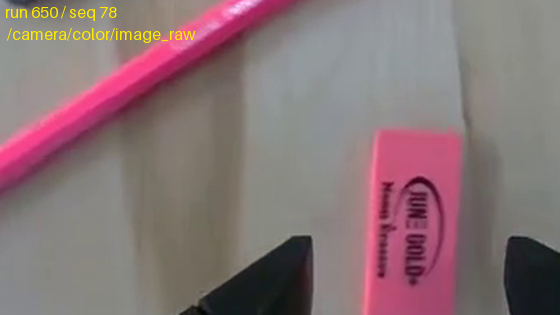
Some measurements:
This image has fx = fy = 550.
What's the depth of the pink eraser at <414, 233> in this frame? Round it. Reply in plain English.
Depth: 13 cm.
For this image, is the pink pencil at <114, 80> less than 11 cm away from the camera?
No
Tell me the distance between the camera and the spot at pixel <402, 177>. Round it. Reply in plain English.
About 13 cm from the camera.
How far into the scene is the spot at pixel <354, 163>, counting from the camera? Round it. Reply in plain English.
Depth: 13 cm.
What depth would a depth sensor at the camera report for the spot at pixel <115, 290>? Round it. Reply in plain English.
It's roughly 14 cm from the lens.
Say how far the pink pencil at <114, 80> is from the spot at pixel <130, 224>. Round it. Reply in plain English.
They're about 3 cm apart.
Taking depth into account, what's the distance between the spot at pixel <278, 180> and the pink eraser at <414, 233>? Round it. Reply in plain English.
roughly 3 cm
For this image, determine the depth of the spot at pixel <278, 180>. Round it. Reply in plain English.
I'd say 13 cm.
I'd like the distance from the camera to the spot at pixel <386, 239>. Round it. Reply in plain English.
That's 13 cm.
